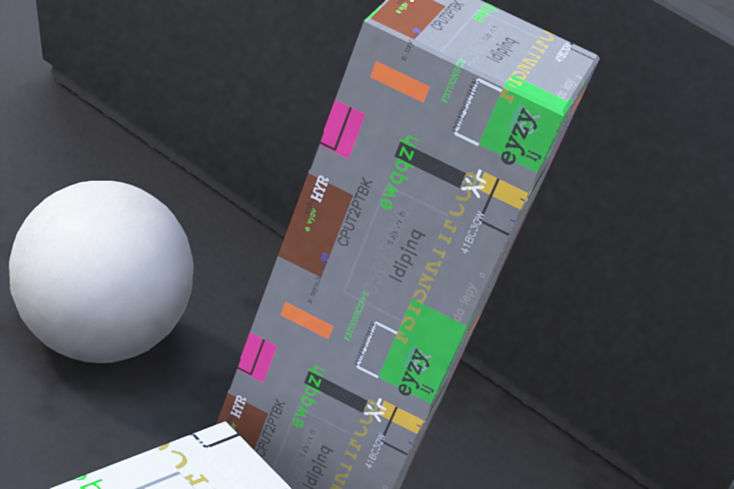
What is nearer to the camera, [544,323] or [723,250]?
[723,250]

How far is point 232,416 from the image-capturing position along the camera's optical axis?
1.310 ft

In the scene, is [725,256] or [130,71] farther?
[130,71]

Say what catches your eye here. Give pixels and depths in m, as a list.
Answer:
- ball (101,271): 0.467 m

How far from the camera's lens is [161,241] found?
478mm

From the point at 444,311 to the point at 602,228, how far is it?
0.121 m

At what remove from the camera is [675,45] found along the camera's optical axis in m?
0.406

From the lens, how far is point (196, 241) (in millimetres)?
576

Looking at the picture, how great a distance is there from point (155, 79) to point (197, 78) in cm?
2.6

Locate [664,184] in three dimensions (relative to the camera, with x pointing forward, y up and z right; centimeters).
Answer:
(44.2, 1.7, 8.3)

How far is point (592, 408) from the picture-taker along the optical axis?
0.535 meters

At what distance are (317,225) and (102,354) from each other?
0.140 m

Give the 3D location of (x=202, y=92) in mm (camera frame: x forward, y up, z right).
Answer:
(568, 54, -59)

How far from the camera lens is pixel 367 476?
15.48 inches

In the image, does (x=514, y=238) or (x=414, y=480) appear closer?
(x=514, y=238)

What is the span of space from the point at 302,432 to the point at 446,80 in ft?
0.341

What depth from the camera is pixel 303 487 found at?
402 millimetres

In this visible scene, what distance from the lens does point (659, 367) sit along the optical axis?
497 millimetres
